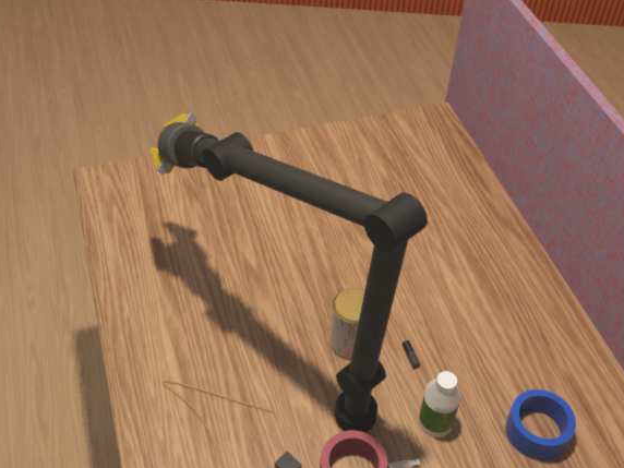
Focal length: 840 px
### Find the depth of the surface at x=383, y=300. Report lengths in cm. Roughly is fine.
110 centimeters.

### Find the depth of the plug at x=403, y=465. Report lengths in cm. Roughly is fine.
131 centimeters.

### Find the depth of the surface at x=181, y=155. Report lengths in cm. Roughly is fine.
128 centimeters.

### Find the depth of the surface at x=526, y=307. Report lengths in cm. Roughly is fine.
154 centimeters.

